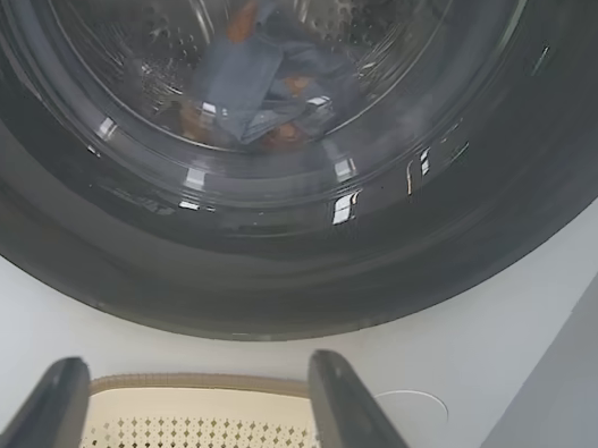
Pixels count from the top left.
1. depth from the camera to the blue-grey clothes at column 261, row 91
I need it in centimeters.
Approximately 42.4 centimeters.
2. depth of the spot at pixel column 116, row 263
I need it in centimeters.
Approximately 35.3 centimeters.
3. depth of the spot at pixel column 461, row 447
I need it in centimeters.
Approximately 56.1 centimeters.
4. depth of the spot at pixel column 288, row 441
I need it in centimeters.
Approximately 49.5 centimeters.
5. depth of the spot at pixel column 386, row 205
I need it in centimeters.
Approximately 37.4 centimeters.
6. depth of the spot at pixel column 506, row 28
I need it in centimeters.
Approximately 33.8 centimeters.
